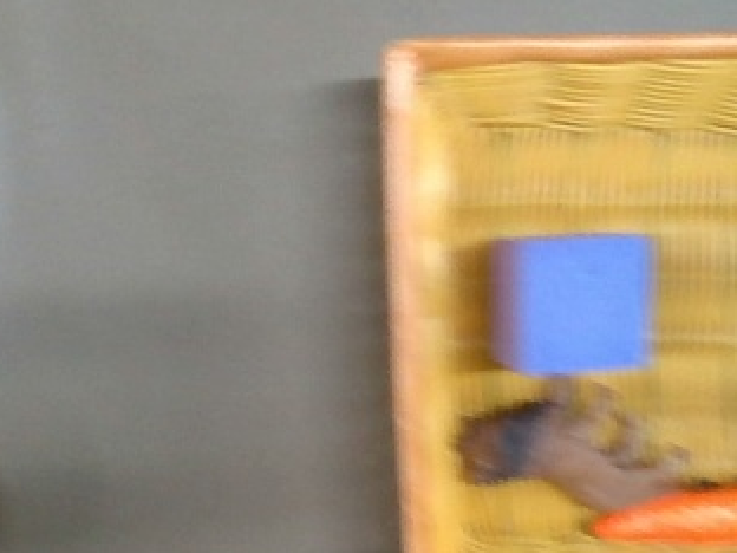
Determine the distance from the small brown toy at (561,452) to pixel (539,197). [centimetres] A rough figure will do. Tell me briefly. Roughly 13 centimetres in a straight line.
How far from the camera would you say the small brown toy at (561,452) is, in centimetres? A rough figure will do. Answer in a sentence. It's about 46 centimetres away.
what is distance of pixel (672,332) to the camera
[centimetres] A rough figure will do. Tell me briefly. Roughly 49 centimetres.
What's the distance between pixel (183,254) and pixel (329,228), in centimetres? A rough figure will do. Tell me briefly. approx 8 centimetres
